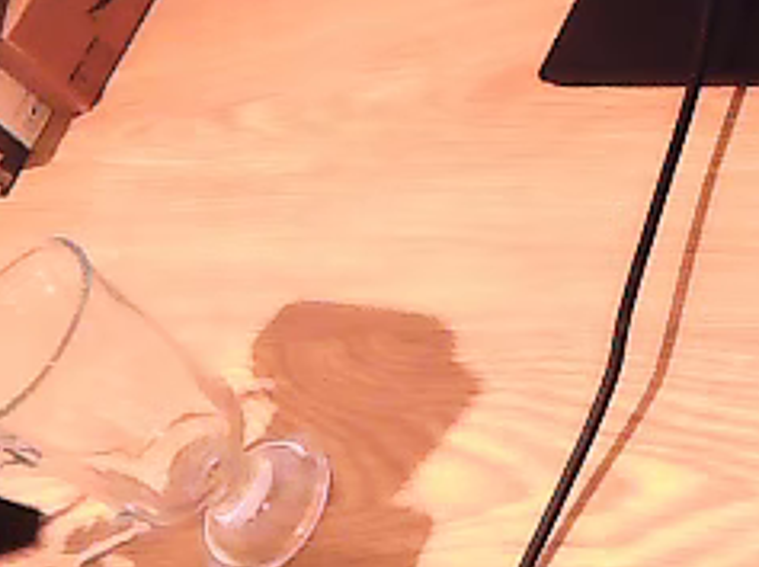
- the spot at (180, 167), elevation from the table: 0cm
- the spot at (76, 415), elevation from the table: 9cm
